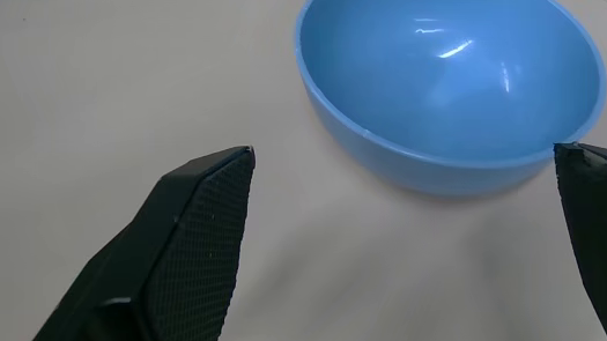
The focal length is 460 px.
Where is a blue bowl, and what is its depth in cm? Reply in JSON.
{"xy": [445, 71], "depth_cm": 23.9}
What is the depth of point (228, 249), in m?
0.085
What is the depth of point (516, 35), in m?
0.232
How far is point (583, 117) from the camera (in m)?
0.179
